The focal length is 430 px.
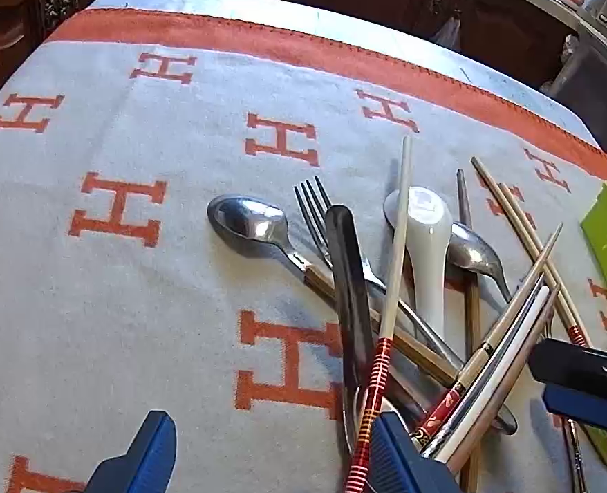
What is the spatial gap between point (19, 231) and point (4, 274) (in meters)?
0.026

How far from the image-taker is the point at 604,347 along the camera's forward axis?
9.52 inches

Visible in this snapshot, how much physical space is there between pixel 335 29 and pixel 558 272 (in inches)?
13.07

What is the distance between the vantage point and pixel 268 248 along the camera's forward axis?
0.688ft

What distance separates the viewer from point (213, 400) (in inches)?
6.17

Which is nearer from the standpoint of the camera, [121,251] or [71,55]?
[121,251]

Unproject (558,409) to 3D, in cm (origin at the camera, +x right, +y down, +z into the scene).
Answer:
(13.1, 7.6, 17.5)

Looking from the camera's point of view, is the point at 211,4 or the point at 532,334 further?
the point at 211,4

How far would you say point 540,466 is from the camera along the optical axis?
6.88 inches

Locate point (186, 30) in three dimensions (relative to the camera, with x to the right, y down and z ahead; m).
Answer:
(-0.100, -0.199, 0.341)

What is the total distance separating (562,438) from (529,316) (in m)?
0.073

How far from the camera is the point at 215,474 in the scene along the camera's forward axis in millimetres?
139

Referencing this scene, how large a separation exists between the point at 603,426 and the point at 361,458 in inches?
4.90

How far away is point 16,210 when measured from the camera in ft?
0.608

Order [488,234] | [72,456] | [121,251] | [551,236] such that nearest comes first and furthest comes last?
[72,456], [121,251], [488,234], [551,236]

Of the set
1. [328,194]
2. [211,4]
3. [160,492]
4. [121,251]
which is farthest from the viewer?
[211,4]

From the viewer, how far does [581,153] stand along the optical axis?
1.411 ft

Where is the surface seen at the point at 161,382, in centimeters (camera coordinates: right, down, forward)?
(-5.6, 5.3, 15.5)

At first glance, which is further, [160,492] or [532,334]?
[532,334]

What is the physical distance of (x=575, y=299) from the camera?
10.27 inches

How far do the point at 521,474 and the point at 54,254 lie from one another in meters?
0.253

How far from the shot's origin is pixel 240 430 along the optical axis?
152 mm

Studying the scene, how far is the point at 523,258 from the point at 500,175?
87mm
